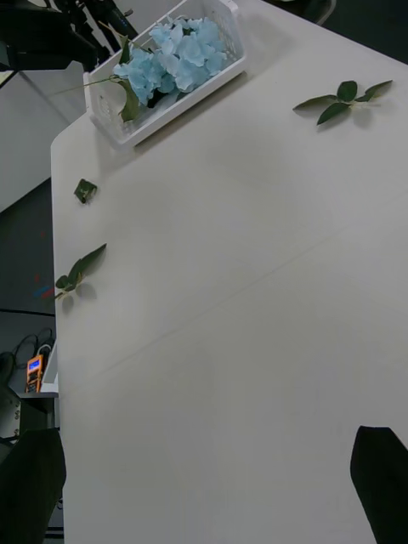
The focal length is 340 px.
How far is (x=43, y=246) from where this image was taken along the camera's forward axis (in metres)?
2.40

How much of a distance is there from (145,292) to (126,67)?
53.8 centimetres

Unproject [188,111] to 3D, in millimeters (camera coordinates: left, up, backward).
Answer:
(26, 369, -759)

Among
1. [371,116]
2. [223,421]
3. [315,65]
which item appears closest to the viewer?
[223,421]

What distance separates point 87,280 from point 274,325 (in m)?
0.38

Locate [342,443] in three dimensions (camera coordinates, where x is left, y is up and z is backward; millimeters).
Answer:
(-137, -163, -318)

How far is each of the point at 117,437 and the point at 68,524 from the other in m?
0.11

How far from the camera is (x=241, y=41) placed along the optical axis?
663mm

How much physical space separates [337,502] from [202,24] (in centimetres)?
84.0

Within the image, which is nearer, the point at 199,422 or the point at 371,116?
the point at 199,422

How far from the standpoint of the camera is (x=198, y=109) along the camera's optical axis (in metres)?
0.75

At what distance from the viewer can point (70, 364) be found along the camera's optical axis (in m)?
0.54

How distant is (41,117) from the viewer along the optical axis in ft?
7.53

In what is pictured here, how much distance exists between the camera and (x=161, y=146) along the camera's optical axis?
0.74m

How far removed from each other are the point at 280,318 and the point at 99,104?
0.70m

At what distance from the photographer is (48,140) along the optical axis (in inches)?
97.14

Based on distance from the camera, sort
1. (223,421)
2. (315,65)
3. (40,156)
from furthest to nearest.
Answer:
(40,156) > (315,65) > (223,421)

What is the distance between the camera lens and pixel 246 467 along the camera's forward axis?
34.6 centimetres

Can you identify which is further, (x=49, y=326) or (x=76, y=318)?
(x=49, y=326)

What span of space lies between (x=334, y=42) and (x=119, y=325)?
66.1 centimetres

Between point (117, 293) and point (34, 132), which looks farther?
point (34, 132)

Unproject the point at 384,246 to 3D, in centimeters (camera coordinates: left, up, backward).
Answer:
(-21.8, 3.1, -39.2)

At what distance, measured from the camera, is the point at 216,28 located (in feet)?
2.29
